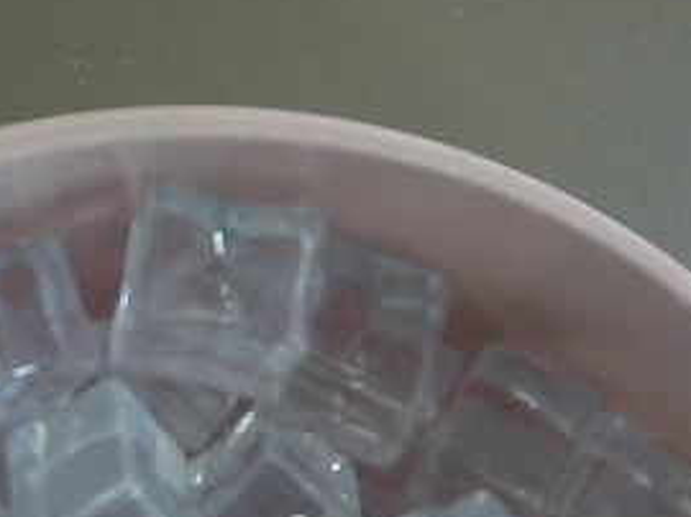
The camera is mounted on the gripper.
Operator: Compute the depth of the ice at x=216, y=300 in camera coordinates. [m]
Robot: About 0.159m.
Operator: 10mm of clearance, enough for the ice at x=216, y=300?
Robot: no
